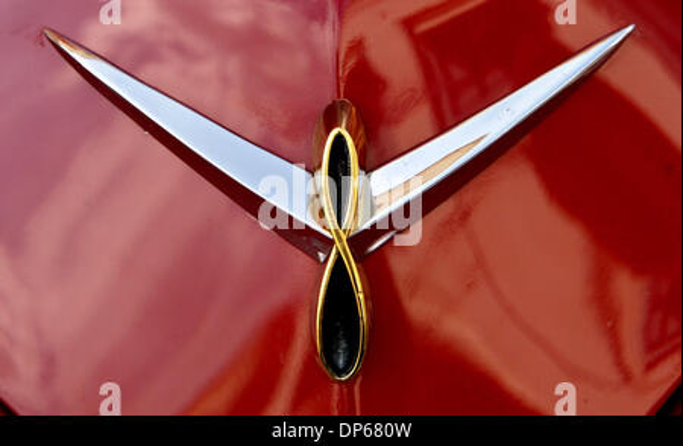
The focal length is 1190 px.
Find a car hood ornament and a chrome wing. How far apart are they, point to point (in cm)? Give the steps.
Car hood ornament: at (340, 163), depth ≈ 73.2 cm
Chrome wing: at (463, 146), depth ≈ 73.1 cm
Difference in the image plane ≈ 7.6 cm
Depth difference = 73.2 - 73.1 = 0.1 cm
Distance = √(difference in the image plane² + depth difference²) = √(7.6² + 0.1²) = 7.6 cm
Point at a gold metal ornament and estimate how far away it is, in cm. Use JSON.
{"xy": [340, 261], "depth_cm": 71.4}
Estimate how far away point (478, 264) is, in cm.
72.4
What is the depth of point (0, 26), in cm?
78.8
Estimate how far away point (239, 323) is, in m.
0.726
